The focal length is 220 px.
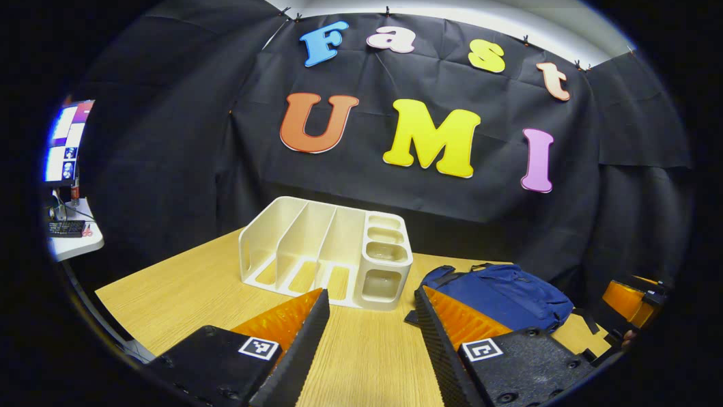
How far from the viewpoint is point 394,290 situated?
1.222ft

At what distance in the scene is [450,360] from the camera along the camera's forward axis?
60mm

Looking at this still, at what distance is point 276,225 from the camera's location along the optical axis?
0.531 m

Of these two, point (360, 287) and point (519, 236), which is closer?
point (360, 287)

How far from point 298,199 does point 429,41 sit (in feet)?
2.946

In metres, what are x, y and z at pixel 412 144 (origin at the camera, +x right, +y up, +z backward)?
(0.175, 0.233, -0.708)

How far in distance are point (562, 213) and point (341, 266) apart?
89.1cm

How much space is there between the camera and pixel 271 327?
88 mm

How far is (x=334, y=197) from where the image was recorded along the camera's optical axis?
76.9cm

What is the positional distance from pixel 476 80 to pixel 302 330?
0.950 meters

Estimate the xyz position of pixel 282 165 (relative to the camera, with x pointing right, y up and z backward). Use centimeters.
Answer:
(-30.4, 16.2, -77.7)

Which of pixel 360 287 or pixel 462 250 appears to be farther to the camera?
pixel 462 250

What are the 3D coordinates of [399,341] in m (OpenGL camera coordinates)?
(0.058, -0.263, -0.289)

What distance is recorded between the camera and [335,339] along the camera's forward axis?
0.927 ft

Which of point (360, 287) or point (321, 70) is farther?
point (321, 70)

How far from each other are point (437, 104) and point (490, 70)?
1.091 feet

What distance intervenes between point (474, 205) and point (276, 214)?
0.643 metres

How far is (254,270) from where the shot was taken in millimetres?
422

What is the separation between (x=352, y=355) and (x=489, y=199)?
0.703 m

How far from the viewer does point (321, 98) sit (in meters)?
0.744

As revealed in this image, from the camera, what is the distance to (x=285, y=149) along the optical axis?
0.769 m
